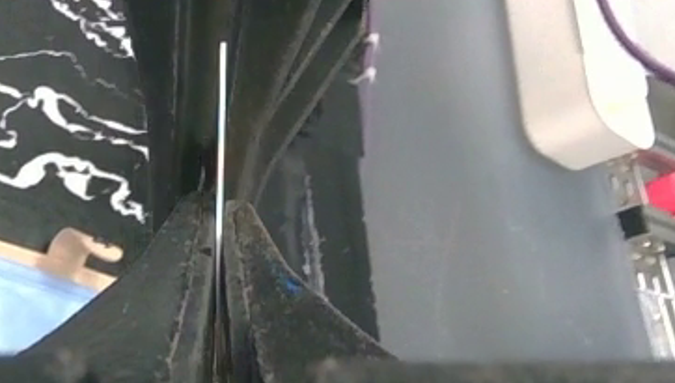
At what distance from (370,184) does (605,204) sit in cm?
35.8

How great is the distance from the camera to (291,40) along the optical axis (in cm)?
16.6

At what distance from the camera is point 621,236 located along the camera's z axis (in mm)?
877

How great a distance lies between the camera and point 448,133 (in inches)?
28.24

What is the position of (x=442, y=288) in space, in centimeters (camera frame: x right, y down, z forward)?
(7.7, 7.2, 63.8)

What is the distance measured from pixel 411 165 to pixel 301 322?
58.1 cm

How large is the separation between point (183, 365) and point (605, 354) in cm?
74.5

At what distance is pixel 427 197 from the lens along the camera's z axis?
0.66 metres

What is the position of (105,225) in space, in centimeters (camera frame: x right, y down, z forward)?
(-13.0, 1.9, 44.4)

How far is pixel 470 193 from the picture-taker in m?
0.71

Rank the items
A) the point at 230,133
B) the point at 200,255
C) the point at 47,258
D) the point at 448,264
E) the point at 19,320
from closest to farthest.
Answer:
the point at 200,255 → the point at 230,133 → the point at 19,320 → the point at 47,258 → the point at 448,264

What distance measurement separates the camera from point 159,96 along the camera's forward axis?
0.572 ft

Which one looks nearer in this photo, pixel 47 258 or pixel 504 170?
pixel 47 258

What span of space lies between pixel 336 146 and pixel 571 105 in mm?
282

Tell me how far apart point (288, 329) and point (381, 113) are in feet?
1.91

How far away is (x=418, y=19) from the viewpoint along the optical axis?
752mm

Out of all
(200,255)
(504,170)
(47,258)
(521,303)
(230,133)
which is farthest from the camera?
(504,170)

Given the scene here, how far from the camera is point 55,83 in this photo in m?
0.45

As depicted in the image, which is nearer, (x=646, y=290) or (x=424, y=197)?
(x=424, y=197)

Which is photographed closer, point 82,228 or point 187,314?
point 187,314

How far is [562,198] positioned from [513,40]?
169mm

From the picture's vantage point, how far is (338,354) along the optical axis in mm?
80

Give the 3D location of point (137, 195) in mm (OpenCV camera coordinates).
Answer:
(-118, 2, 465)
